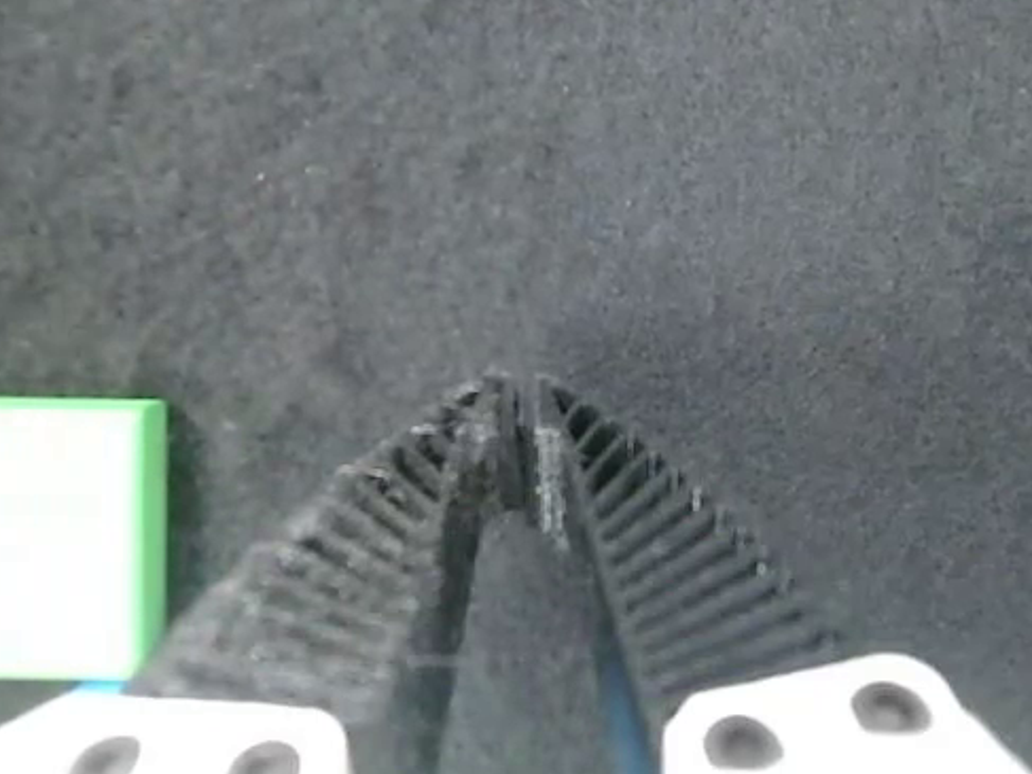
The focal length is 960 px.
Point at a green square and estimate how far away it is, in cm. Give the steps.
Location: (39, 537)
Edges: (49, 399), (49, 679)
Size in pixels = 679 - 399 = 280 px
Actual size ≈ 3.5 cm
Depth = focal length × actual size / size in pixels = 960 × 3.5 / 280 = 12.0 cm
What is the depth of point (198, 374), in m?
0.13
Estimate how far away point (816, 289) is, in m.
0.14
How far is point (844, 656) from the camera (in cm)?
8.2
